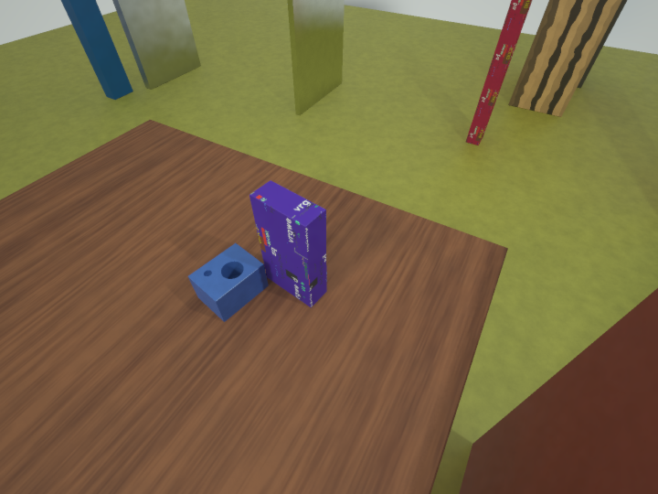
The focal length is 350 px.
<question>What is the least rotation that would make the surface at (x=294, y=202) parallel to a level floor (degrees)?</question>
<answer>0 degrees</answer>
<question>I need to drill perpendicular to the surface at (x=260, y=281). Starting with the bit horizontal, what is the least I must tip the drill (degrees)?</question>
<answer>0 degrees</answer>
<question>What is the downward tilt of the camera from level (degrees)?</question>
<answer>48 degrees</answer>
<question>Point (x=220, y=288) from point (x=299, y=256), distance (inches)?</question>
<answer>4.4 in</answer>
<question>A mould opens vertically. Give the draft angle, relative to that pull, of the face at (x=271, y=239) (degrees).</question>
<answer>0 degrees</answer>
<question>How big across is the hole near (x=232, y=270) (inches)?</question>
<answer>1.2 in</answer>
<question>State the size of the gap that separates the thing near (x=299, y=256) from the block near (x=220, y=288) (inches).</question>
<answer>0.3 in</answer>
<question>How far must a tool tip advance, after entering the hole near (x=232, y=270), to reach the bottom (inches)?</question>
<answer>1.2 in</answer>
